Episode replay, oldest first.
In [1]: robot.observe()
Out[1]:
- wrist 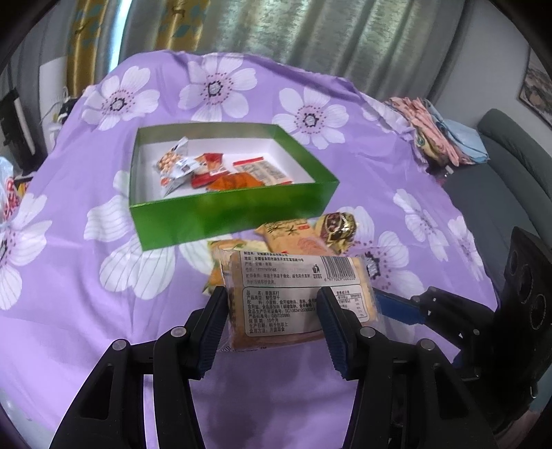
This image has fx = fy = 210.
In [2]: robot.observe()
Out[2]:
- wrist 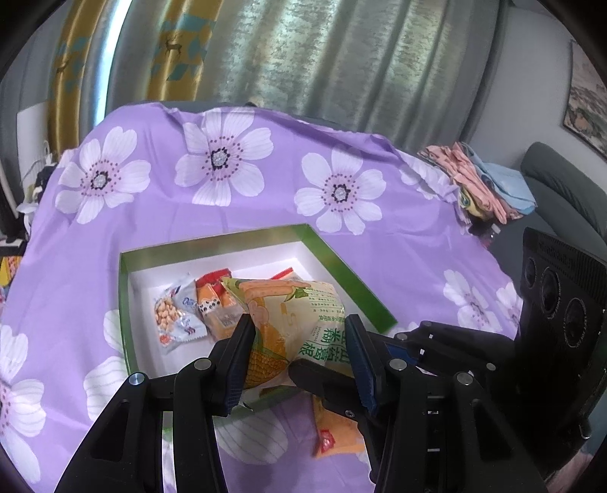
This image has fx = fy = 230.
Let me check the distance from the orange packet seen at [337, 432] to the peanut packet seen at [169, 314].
approx 199 mm
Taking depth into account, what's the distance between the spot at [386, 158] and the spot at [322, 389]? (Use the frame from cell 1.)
I get 677 mm.
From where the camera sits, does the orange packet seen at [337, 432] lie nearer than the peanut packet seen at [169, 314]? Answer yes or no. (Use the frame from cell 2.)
Yes.
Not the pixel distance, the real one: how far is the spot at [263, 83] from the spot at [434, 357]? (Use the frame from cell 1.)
Somewhere around 662 mm.
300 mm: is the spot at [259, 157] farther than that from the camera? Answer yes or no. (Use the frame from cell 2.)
Yes.
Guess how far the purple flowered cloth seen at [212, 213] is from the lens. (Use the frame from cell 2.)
The camera is 429 mm from the purple flowered cloth seen at [212, 213].
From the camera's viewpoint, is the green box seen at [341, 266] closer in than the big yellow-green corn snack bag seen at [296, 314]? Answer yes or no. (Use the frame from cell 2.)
No.
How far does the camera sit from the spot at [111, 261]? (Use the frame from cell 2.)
257 mm, roughly.
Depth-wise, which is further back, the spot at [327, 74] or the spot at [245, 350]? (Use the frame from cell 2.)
That would be the spot at [327, 74].
